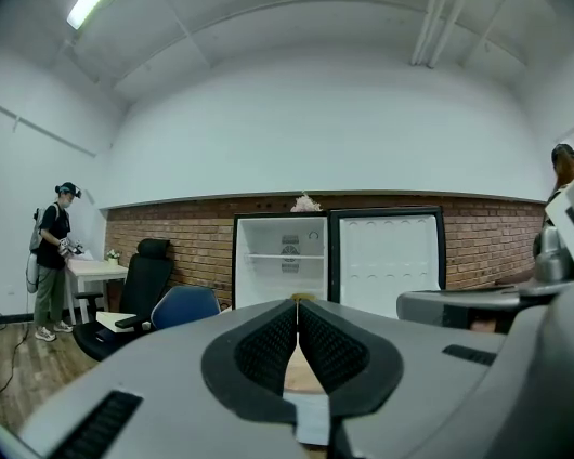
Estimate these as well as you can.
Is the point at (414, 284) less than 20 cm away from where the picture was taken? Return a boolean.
False
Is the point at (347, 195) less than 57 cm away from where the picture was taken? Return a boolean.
False
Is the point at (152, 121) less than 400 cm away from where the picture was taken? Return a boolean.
True
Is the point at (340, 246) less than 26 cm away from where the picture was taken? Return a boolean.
False
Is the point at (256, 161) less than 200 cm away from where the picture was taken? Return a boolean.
True
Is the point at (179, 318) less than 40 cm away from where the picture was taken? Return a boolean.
False
